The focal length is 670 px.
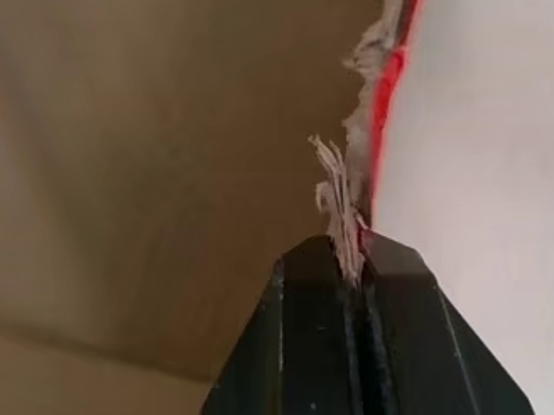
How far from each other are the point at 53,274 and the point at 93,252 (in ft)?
0.035

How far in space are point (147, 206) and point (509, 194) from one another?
0.078 meters

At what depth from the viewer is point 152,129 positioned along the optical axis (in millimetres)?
144

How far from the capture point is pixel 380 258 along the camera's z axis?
8.1 centimetres

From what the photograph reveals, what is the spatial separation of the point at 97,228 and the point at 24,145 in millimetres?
24

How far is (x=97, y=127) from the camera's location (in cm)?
14.5

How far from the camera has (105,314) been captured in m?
0.149

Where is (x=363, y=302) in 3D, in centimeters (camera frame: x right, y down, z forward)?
(1.0, 1.1, 7.5)

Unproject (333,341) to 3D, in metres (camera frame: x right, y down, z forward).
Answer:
(0.006, 0.014, 0.068)

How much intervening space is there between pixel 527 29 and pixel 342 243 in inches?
3.21

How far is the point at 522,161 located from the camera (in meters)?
0.141

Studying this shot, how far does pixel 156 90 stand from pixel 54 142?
25mm

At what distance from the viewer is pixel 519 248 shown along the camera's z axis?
0.142 metres

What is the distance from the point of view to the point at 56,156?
147 mm

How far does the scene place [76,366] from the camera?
0.481 ft

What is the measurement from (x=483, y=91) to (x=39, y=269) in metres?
0.105

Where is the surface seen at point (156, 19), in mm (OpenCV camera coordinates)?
(-25, -39, 140)

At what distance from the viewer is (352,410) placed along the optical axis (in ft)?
0.200
